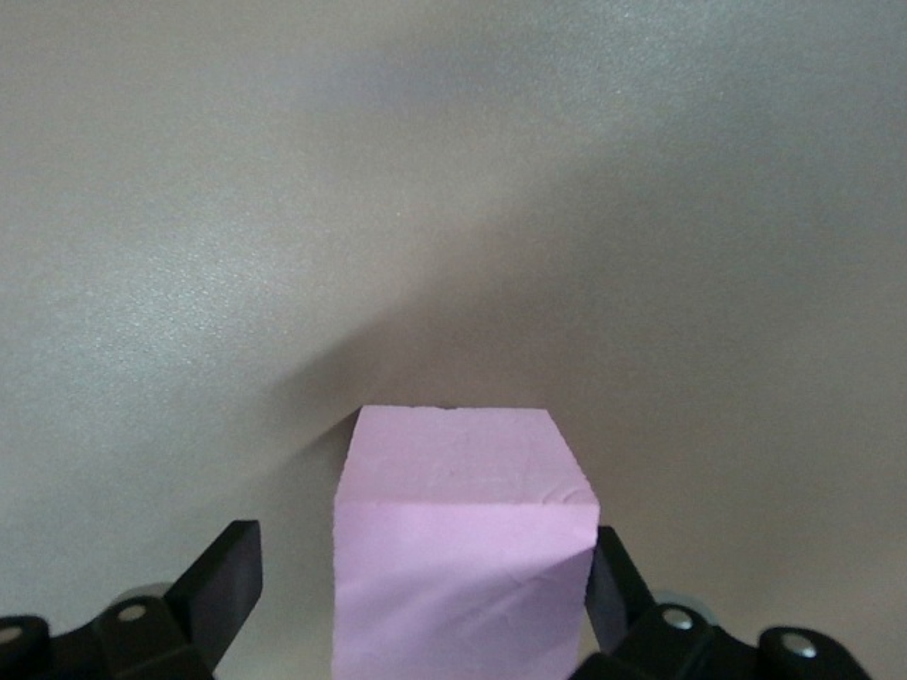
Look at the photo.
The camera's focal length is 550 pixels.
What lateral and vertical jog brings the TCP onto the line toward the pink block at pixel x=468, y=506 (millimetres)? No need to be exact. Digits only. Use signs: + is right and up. (13, 28)
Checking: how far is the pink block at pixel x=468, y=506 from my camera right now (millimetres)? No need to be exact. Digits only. 126
